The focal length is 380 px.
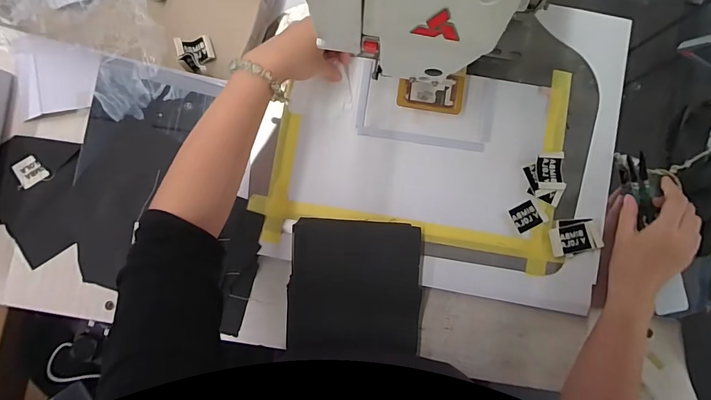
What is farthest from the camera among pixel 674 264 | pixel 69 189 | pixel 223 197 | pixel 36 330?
pixel 36 330

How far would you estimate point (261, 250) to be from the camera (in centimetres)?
47.1

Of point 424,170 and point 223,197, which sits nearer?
point 223,197

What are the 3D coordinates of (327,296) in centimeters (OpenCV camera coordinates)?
(-3.5, 12.2, 47.6)

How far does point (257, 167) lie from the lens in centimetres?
48.0

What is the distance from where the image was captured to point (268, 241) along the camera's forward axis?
47.3 cm

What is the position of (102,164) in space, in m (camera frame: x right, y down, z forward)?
(-0.320, -0.045, 0.479)

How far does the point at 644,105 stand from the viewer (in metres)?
0.49

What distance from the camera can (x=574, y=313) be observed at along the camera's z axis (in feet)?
1.58

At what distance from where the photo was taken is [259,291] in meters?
0.49

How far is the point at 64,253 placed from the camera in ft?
1.56

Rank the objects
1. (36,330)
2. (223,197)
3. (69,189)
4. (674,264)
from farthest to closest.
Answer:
(36,330) > (69,189) > (674,264) > (223,197)

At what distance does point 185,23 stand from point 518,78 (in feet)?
1.43

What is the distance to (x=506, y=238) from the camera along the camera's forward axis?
0.48 m

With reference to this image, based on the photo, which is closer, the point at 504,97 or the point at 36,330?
the point at 504,97

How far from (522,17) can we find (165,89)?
48.9cm

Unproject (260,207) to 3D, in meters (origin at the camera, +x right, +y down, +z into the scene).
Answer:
(-0.119, 0.010, 0.475)

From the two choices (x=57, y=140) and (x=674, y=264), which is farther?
(x=57, y=140)

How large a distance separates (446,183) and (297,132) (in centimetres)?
20.3

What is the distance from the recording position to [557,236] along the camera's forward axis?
18.76 inches

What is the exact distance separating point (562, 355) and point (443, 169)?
28.1 centimetres

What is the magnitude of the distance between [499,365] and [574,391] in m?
0.09

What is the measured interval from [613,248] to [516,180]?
142mm
